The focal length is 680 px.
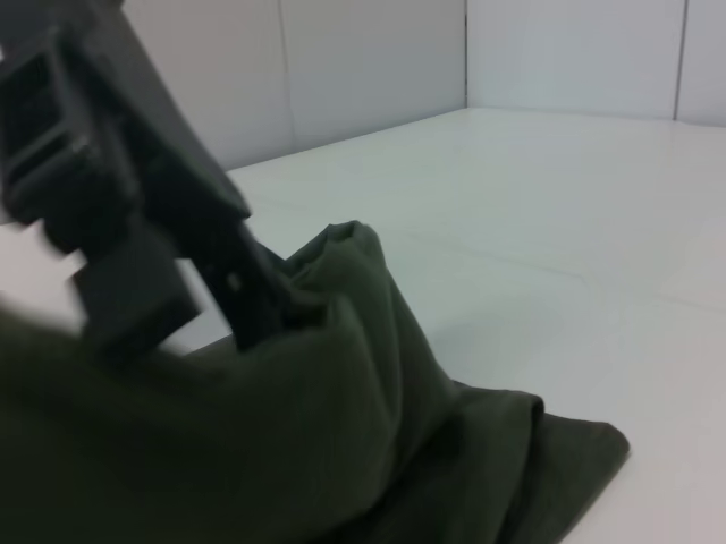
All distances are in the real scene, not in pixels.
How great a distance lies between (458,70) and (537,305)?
0.888 meters

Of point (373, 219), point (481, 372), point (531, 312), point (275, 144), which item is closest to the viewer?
point (481, 372)

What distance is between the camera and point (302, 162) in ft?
3.338

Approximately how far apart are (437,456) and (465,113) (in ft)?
3.378

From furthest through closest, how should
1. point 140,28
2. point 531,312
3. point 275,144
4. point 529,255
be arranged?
point 275,144 → point 140,28 → point 529,255 → point 531,312

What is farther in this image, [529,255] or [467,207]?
[467,207]

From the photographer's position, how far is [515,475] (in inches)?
12.07

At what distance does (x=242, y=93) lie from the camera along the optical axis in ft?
3.298

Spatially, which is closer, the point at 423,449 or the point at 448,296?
the point at 423,449

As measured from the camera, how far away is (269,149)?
1061 mm

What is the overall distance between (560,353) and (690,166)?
483 millimetres

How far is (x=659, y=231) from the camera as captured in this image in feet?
2.008

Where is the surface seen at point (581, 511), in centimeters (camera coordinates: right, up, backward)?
(8.8, -9.9, -28.8)

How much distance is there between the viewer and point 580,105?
44.96 inches

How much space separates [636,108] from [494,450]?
2.935 feet

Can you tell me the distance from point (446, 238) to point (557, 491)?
0.372 m

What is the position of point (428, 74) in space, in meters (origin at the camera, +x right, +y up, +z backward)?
(0.105, 0.360, -1.239)

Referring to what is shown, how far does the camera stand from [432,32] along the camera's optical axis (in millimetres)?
1217

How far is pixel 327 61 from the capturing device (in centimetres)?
108.9

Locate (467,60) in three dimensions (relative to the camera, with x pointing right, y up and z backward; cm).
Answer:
(18.3, 39.8, -128.3)

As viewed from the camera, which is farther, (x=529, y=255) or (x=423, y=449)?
(x=529, y=255)

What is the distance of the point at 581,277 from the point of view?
533 mm

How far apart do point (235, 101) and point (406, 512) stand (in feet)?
2.685
